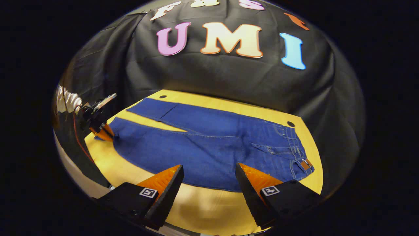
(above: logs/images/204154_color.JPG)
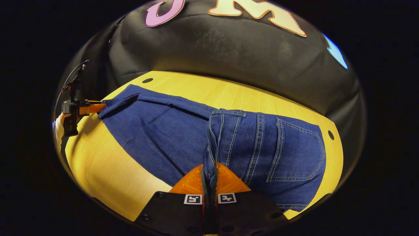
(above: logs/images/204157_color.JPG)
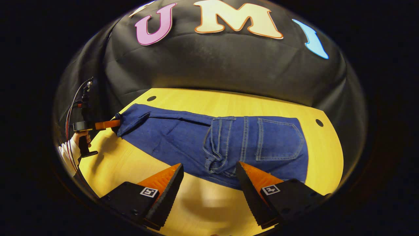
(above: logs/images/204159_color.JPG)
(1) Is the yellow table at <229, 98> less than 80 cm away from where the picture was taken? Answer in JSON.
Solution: {"value": true}
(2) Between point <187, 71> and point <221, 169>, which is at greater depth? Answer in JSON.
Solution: {"value": "point <187, 71>"}
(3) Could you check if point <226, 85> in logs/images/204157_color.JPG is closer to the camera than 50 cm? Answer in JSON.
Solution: {"value": true}
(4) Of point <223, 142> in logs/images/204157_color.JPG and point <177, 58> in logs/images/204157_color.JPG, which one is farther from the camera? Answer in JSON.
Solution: {"value": "point <177, 58> in logs/images/204157_color.JPG"}
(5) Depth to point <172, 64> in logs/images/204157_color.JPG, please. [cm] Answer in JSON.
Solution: {"value_cm": 38.6}
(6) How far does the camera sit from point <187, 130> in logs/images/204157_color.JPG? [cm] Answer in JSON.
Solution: {"value_cm": 21.3}
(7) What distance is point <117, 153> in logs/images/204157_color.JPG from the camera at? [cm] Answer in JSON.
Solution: {"value_cm": 16.6}
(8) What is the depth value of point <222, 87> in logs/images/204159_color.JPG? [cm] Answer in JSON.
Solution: {"value_cm": 45.2}
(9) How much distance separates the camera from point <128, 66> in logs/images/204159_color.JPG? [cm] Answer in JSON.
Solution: {"value_cm": 40.2}
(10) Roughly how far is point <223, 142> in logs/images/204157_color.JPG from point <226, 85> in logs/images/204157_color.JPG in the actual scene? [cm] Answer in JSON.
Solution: {"value_cm": 29.8}
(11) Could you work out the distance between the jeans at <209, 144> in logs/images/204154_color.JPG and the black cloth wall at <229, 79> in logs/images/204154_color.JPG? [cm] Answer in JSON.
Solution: {"value_cm": 47.5}
